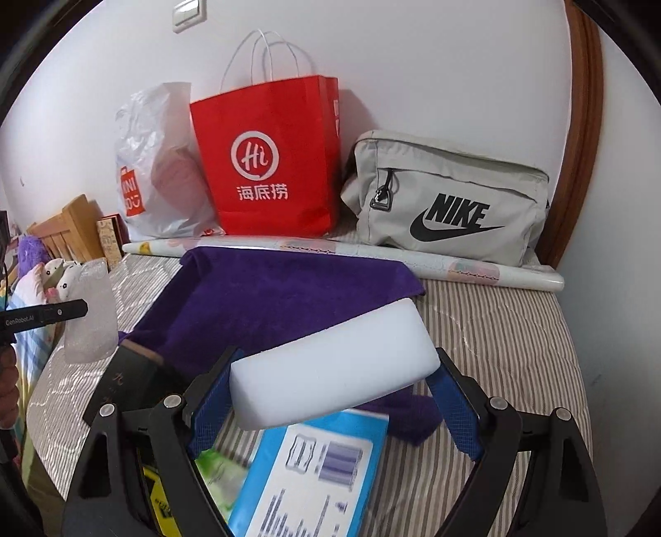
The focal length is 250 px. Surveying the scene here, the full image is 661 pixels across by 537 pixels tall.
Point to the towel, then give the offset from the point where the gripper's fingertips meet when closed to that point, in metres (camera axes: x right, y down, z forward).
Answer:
(281, 289), offset (-0.078, -0.025, 0.223)

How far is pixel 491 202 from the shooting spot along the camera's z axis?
12.08 inches

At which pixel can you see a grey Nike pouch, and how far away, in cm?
(445, 202), 32.3 cm

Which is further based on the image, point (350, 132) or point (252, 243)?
point (350, 132)

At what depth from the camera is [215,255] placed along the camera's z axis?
1.248 ft

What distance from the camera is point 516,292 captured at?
333mm

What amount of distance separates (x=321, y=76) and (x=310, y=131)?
8.9cm

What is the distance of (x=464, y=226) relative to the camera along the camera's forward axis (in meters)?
0.327

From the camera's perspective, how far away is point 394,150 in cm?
33.0

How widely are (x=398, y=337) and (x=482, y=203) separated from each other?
12.67 inches

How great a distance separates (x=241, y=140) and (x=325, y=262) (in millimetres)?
238

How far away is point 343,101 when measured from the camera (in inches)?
14.81

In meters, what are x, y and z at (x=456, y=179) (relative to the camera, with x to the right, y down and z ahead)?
(0.173, -0.145, 0.315)

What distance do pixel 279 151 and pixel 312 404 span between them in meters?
0.365

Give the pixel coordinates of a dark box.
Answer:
(123, 380)

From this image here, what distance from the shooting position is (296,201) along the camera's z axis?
400 mm

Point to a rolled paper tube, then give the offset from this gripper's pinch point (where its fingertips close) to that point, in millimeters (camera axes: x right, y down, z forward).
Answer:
(371,252), offset (49, -77, 225)

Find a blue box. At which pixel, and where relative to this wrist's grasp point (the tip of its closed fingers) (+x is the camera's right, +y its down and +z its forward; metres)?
(314, 467), offset (-0.016, 0.093, 0.013)

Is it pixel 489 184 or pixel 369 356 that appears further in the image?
pixel 489 184

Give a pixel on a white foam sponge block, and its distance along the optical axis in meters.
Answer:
(334, 364), 0.084 meters

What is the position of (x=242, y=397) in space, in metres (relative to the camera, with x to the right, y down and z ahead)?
(-0.034, 0.043, 0.082)

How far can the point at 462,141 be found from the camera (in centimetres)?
38.1

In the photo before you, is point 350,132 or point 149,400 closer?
point 149,400
